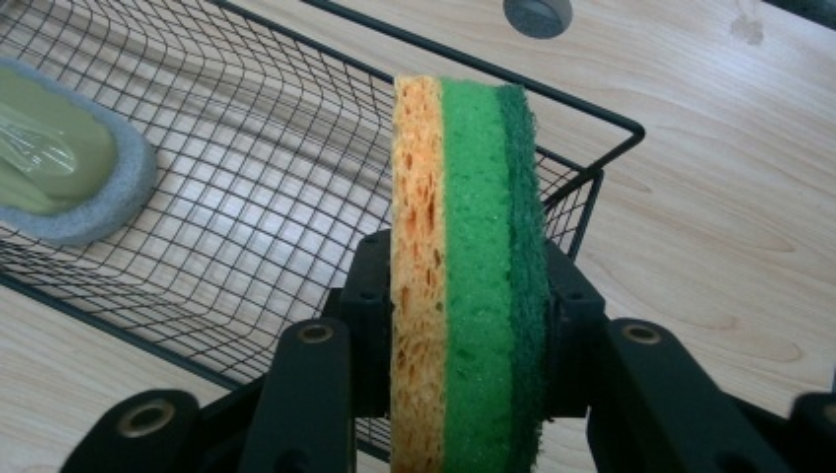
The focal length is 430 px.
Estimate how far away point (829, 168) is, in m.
0.288
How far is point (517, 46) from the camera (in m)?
0.292
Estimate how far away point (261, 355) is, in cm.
23.0
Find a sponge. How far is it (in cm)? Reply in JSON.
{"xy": [71, 200], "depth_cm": 21.5}
